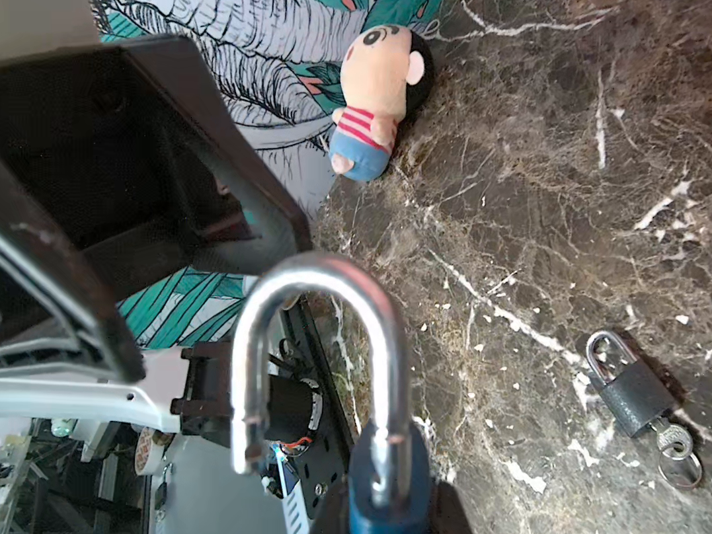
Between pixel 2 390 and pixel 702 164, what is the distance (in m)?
0.528

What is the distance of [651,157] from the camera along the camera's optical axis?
0.283 meters

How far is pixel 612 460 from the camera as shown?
0.829 feet

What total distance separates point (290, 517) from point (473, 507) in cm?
24.8

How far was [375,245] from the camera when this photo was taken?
1.715ft

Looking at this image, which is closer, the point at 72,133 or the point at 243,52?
the point at 72,133

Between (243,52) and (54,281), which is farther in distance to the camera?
(243,52)

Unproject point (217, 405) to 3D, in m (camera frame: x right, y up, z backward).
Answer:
(-0.122, -0.116, -0.412)

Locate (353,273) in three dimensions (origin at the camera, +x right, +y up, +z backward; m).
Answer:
(0.000, -0.001, -0.070)

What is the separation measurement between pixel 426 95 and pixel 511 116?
0.151 meters

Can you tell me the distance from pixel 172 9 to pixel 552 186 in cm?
48.5

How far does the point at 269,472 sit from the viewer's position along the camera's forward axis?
1.805 ft

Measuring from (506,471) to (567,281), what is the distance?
0.131 meters

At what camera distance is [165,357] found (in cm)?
42.9

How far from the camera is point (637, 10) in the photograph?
0.325 metres

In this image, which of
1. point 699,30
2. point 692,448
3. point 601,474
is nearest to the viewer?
point 692,448

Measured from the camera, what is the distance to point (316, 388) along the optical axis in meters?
0.511

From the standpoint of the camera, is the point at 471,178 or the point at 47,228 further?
the point at 471,178

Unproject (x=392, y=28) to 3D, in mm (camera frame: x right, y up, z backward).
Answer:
(42, 249, -487)

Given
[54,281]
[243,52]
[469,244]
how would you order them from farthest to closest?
1. [243,52]
2. [469,244]
3. [54,281]

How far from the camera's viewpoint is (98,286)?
7.7 cm

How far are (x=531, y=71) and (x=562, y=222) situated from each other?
158mm

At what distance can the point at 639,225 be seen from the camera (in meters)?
0.278
